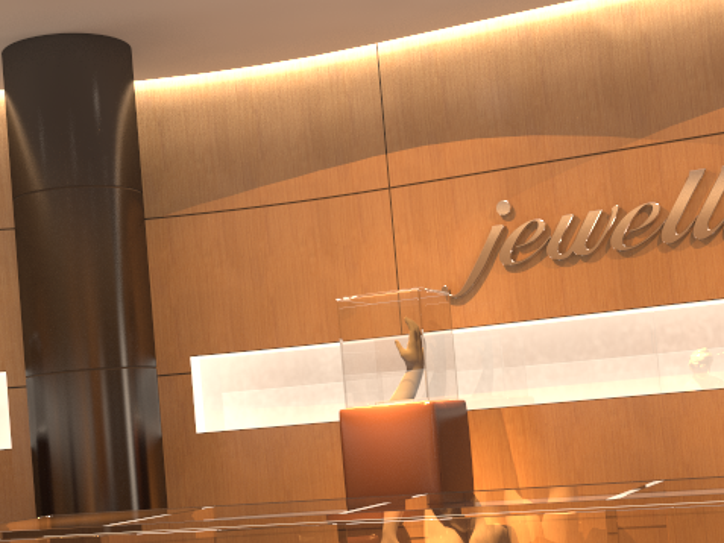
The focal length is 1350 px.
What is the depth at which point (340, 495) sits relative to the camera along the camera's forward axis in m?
6.80

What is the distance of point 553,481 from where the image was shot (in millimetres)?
6414

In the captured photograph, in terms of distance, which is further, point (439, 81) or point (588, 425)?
point (439, 81)

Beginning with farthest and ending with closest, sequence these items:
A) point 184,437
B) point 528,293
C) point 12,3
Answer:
point 184,437 > point 528,293 > point 12,3

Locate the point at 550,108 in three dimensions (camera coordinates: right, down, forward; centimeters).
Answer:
(89, -77, 656)

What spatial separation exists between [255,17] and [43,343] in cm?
177

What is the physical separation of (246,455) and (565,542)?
13.8ft

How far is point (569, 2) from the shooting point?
6.56 m

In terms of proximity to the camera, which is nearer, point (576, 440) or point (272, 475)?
point (576, 440)

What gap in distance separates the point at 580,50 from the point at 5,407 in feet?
11.1

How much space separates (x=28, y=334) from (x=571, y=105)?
9.09 feet

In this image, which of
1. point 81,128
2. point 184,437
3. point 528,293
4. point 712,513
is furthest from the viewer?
point 184,437

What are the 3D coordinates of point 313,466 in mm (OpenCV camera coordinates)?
(-249, 1001, 6853)

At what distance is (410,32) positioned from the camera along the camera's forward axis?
6.70 meters

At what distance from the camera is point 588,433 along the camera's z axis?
6367 mm

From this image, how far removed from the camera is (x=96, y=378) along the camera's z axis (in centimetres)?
598

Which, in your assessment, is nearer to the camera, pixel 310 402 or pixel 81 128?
pixel 81 128

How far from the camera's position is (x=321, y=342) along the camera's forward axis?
272 inches

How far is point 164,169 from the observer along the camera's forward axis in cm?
712

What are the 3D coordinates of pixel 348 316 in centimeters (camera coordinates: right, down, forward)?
(-6, 20, 604)

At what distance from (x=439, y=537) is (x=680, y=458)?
11.4 ft

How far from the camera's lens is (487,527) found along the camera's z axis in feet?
9.58

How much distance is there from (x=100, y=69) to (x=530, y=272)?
224 centimetres
